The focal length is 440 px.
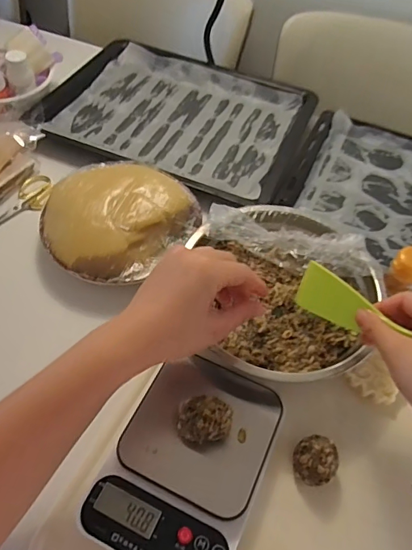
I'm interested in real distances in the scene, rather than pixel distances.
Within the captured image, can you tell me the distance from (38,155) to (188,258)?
382 mm

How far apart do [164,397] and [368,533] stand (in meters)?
0.212

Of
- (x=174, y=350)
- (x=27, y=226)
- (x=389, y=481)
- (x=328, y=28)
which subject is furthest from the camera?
(x=328, y=28)

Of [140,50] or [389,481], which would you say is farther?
[140,50]

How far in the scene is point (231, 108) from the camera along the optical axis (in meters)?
0.740

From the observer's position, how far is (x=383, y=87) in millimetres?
831

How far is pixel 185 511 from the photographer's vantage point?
366 millimetres

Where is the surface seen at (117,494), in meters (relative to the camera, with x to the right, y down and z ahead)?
(-0.075, 0.186, 0.372)

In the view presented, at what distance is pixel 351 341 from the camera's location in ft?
1.447

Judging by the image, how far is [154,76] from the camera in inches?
30.60

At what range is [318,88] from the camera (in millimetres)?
857

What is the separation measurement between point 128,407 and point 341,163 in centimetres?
48.3

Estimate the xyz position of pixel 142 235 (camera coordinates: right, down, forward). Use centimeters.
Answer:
(-7.4, -4.6, 50.5)

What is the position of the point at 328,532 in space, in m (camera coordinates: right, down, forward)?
(0.106, 0.223, 0.380)

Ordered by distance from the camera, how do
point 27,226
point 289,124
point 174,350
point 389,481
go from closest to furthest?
point 174,350
point 389,481
point 27,226
point 289,124

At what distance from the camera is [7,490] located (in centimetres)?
29.6

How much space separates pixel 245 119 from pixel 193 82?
124 mm

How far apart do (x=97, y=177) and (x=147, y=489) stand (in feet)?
1.141

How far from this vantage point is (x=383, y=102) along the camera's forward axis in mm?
842

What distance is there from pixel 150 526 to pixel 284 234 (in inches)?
12.31

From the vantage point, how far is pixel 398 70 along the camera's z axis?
0.810 metres

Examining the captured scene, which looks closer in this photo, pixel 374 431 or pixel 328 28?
pixel 374 431
